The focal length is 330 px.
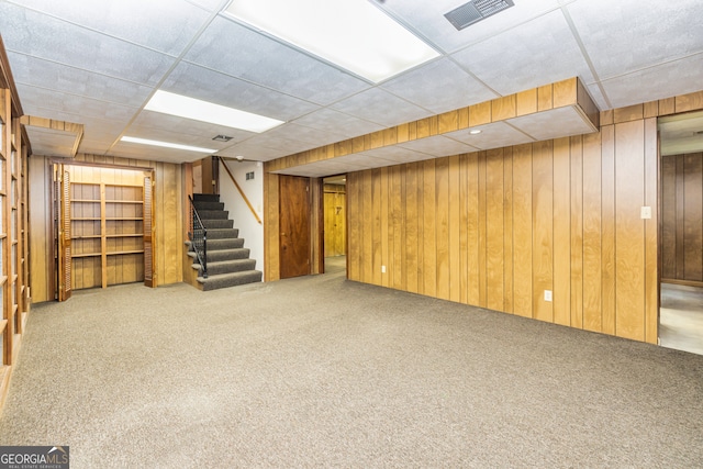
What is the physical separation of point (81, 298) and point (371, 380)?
15.9ft

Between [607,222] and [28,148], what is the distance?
690 centimetres

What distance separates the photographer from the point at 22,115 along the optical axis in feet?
10.3

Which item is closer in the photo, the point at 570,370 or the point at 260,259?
the point at 570,370

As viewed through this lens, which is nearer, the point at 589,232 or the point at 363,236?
the point at 589,232

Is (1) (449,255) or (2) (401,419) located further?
(1) (449,255)

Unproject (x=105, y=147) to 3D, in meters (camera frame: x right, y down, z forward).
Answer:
(-3.41, -1.21, 4.64)

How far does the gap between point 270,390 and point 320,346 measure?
0.83 meters

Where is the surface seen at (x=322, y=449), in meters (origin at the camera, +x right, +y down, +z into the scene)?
(-0.15, 1.14, 1.77)

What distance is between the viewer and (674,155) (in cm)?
595

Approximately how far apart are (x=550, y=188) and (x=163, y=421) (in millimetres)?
4155

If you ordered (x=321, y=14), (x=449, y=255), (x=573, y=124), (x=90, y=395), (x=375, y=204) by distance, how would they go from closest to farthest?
(x=321, y=14)
(x=90, y=395)
(x=573, y=124)
(x=449, y=255)
(x=375, y=204)

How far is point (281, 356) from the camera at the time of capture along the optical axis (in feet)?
9.60

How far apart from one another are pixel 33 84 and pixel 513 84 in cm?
357

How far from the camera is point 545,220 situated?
12.6ft

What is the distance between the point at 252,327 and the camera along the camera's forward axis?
12.0ft

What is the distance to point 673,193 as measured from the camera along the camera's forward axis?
599 centimetres

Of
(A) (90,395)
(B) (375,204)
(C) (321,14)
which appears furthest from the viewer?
(B) (375,204)

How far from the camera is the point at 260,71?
7.63ft

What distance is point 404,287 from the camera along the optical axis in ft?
17.6

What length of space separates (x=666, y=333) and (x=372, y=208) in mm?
4024

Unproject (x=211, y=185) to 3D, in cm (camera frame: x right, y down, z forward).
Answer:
(-369, -130, 880)

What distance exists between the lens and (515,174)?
13.3 feet
